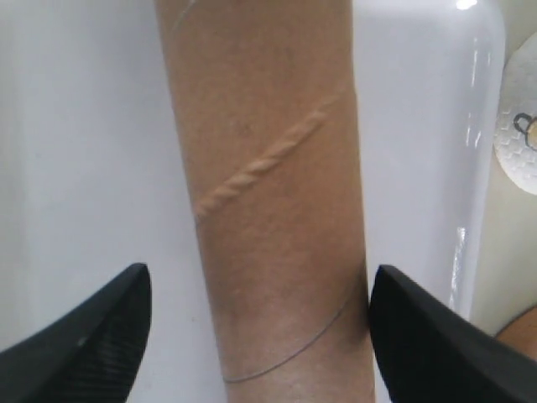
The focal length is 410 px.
Operator: How much should the end effector move right or left, up or down, and forward or back to get to the cardboard tube near (260,69) in inches? Count right and down and forward as positive.
Robot: (0.0, -2.5, -0.2)
